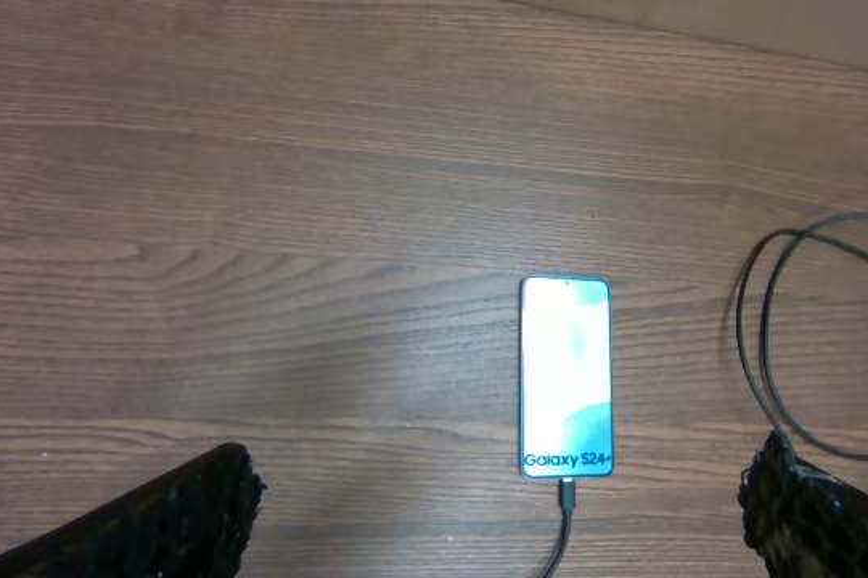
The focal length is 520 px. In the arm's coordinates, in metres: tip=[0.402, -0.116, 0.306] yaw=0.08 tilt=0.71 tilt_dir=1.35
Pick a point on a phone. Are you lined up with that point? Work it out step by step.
Phone: at (565, 304)
Where the gripper would land if it went straight down: (408, 419)
Gap right in the image ≈ 0.121 m
Gap up in the image ≈ 0.092 m
Image right, in the arm's axes = (cos(yaw), sin(yaw)) = (cos(0.08), sin(0.08)) = (0.997, 0.080)
Image up, in the arm's axes = (-sin(yaw), cos(yaw)) = (-0.080, 0.997)
Move = gap right × image right + gap up × image up = 0.121 × (0.997, 0.080) + 0.092 × (-0.080, 0.997) = (0.113, 0.101) m
New position = tip + move = (0.402, -0.116) + (0.113, 0.101) = (0.515, -0.015) m
Distance to move = √(0.113² + 0.101²) = 0.152 m
Lined up (within 0.02 m)? 0.152 ≥ 0.02, so no
